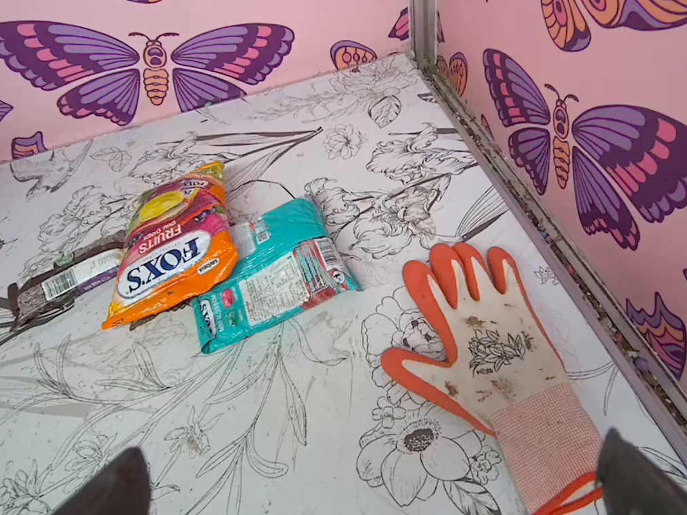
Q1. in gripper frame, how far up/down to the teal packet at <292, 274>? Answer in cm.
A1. down by 15.4cm

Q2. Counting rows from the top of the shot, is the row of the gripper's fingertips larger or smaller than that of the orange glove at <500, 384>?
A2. larger

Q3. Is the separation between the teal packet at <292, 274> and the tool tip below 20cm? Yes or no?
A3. no

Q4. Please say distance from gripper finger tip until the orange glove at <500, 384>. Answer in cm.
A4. about 29.0cm

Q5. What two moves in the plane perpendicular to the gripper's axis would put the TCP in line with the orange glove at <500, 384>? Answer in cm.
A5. right by 10.2cm and down by 18.4cm

